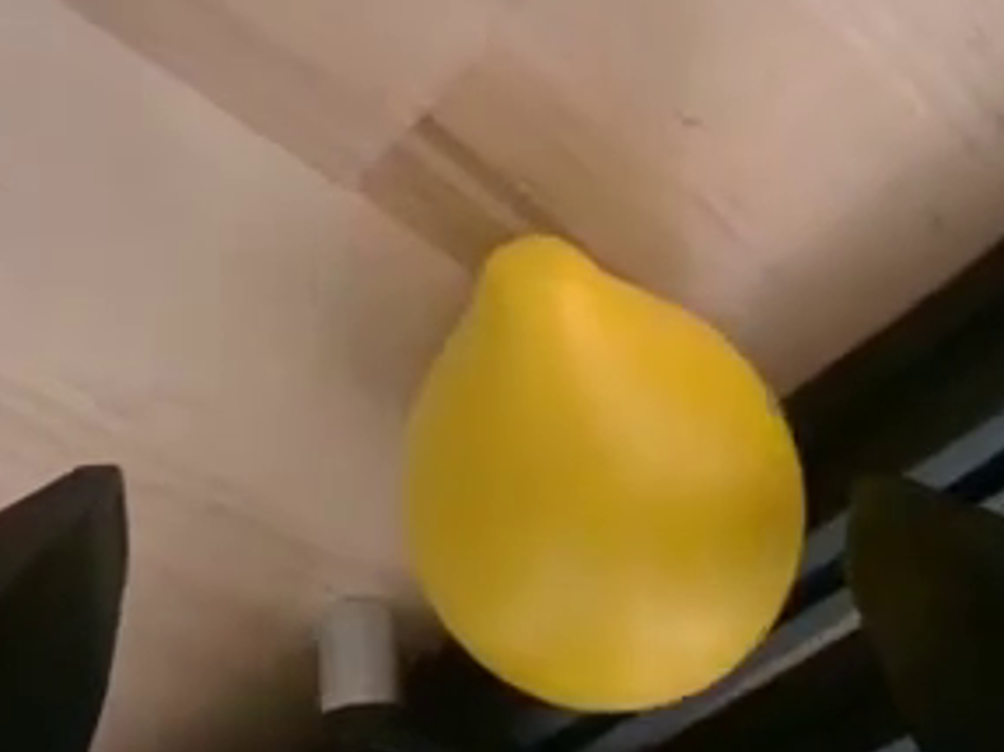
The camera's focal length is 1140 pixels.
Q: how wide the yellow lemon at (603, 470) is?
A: Something like 45 mm.
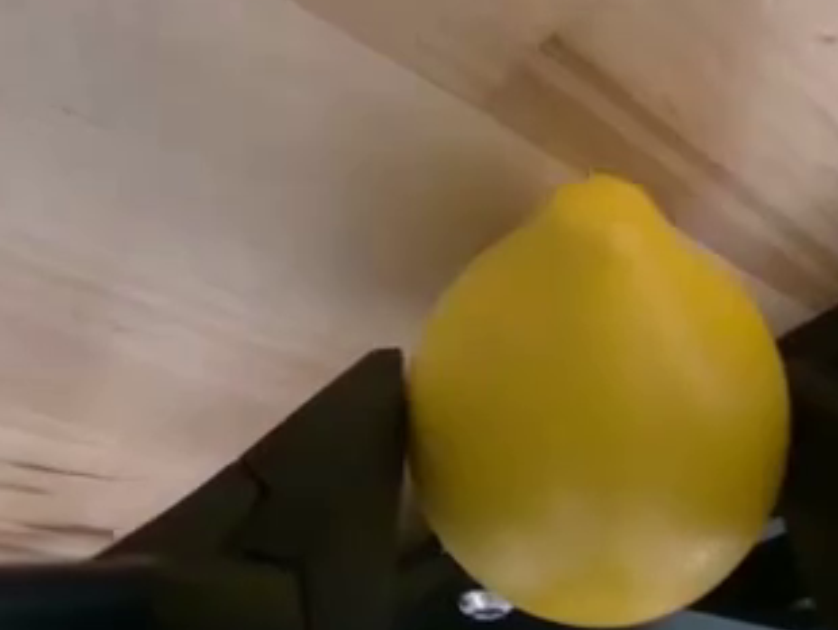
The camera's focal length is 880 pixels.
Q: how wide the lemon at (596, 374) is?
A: Something like 42 mm.
